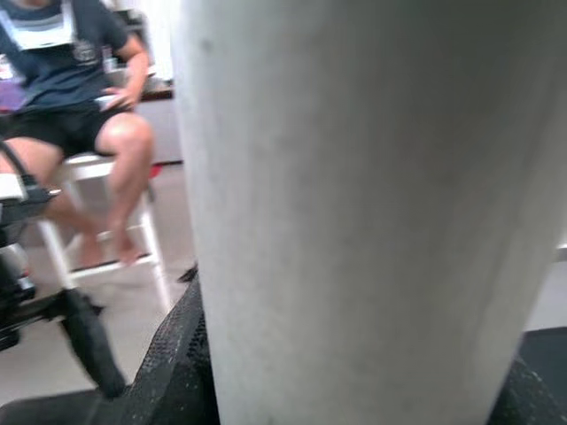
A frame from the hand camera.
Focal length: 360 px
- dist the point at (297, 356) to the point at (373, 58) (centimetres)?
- 4.2 cm
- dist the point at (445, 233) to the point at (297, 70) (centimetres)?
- 2.6 cm
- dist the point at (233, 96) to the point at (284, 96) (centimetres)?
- 0.7 cm
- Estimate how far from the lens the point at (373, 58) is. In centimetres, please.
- 3.7 cm
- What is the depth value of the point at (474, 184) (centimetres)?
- 4.2 cm
